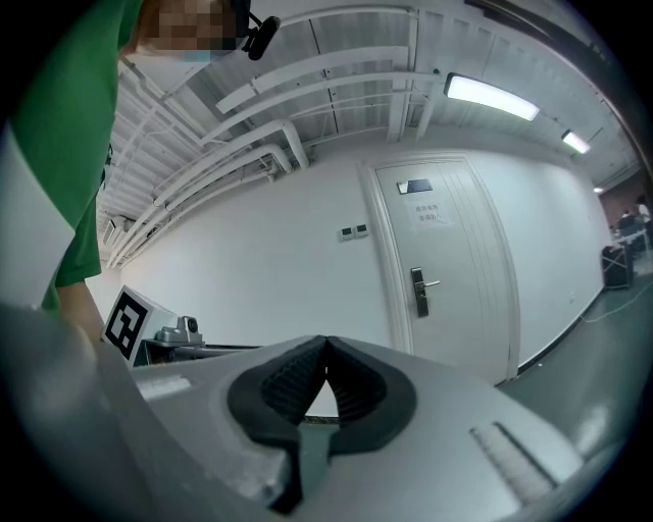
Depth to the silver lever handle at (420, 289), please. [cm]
94.0 cm
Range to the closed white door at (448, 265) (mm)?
925 mm
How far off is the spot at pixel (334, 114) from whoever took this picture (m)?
1.075 m
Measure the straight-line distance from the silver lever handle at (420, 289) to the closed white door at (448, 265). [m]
0.270 m
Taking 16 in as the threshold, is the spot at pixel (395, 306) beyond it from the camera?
yes
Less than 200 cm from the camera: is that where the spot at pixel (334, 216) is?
yes
